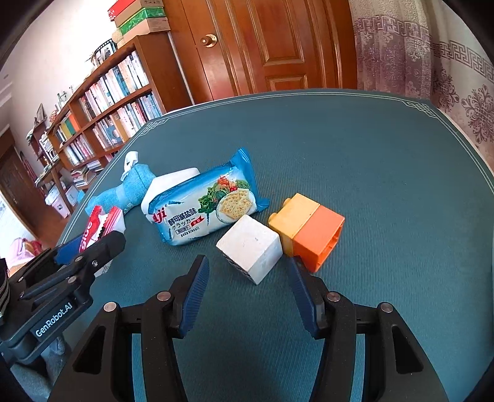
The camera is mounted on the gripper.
Find the true width of the white cube at (252, 246).
approx. 0.039 m

From where the camera stands, is the white cube at (252, 246) or the blue cracker pack at (204, 207) closer?
the white cube

Now find how far the white cube at (252, 246) is from the blue cracker pack at (204, 207).
approx. 0.051 m

